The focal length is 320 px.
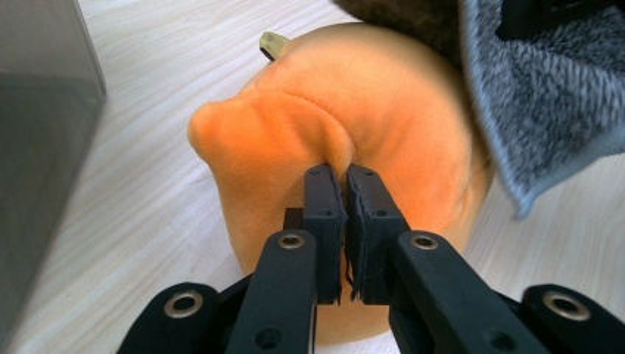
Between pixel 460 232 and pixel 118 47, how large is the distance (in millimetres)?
271

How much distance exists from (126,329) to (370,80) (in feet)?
0.507

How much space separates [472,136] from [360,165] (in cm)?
4.9

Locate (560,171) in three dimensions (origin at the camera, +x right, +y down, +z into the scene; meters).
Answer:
(0.093, -0.002, 0.119)

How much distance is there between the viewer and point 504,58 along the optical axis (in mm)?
116

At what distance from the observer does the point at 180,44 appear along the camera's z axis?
0.259 meters

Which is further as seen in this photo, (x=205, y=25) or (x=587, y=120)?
(x=205, y=25)

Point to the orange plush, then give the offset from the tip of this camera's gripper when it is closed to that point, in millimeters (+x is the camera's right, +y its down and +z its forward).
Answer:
(295,126), offset (-15, -24, -11)

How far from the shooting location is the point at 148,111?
8.55 inches

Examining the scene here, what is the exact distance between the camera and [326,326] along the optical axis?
0.113 metres

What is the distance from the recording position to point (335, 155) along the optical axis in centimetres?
10.5

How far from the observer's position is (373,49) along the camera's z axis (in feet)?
0.421

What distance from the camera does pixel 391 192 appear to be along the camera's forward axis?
0.107 m

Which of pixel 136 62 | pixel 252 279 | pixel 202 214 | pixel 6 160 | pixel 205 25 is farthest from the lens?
pixel 205 25

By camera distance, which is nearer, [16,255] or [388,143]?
[388,143]

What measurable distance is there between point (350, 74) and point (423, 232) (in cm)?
7.2

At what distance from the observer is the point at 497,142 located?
0.119 m

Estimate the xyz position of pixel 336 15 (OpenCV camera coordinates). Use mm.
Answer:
(24, -162, 318)

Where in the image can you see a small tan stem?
(274, 44)
